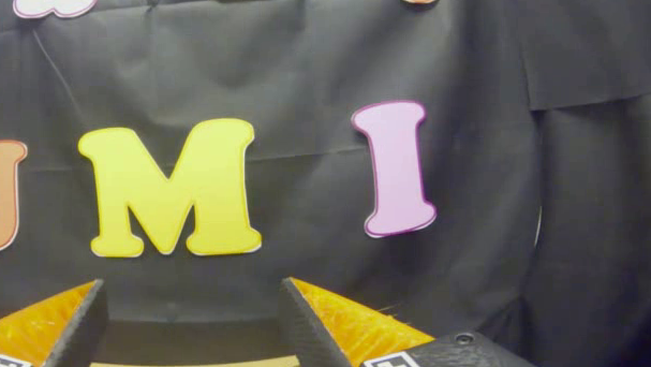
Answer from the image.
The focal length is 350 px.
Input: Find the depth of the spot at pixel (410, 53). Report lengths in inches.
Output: 28.8 inches
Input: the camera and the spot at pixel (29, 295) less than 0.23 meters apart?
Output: No
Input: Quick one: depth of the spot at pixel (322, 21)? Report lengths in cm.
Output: 68.2 centimeters
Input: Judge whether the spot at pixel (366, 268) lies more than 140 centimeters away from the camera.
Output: No
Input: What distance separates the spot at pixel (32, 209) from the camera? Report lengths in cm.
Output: 55.2 centimeters
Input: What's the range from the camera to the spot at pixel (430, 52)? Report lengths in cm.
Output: 74.1 centimeters
